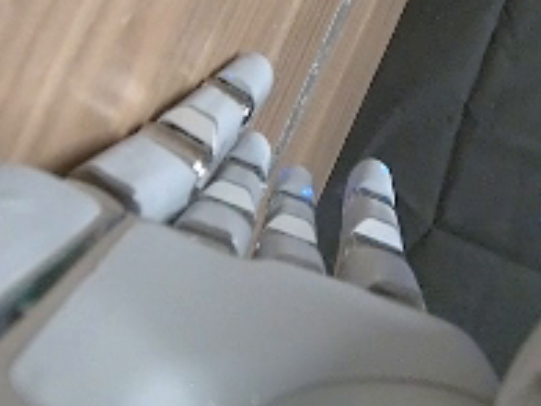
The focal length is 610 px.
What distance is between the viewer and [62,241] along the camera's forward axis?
75 millimetres

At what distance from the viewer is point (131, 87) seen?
0.457 ft

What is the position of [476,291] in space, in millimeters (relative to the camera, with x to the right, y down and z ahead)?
(186, 72, 544)

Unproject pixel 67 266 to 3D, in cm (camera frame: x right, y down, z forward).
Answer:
(-2.3, 0.6, 7.5)

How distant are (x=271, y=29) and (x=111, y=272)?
15.2 cm

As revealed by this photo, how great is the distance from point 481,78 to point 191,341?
51.6cm

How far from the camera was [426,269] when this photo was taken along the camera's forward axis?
553mm

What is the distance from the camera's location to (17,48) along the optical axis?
0.101 m

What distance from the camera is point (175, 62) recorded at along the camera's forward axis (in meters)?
0.154

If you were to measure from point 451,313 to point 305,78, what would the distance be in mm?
336

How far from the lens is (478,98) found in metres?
0.531

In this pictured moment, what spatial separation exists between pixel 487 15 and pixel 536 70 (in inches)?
2.53

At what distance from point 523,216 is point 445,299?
9.7 cm

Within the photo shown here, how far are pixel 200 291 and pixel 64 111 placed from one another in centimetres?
6.2

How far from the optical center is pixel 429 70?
541 millimetres

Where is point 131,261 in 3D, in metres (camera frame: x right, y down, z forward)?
(-0.016, 0.006, 0.074)

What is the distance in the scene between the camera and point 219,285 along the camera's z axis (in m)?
0.075

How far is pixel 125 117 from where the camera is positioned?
14.3cm
